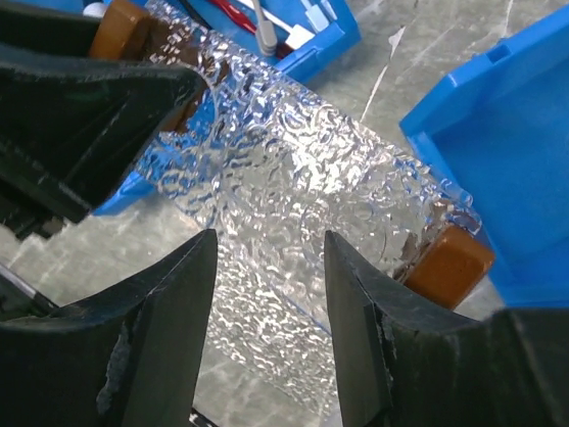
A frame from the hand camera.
- Which way is the small blue plastic bin at x=508, y=126 from the gripper, left or right?
= right
- Which way is the brown block at x=456, y=261 from the gripper, left or right?
= right
- Does the TCP fall short of the small blue plastic bin at x=508, y=126 after 350mm along its heading?
= No.
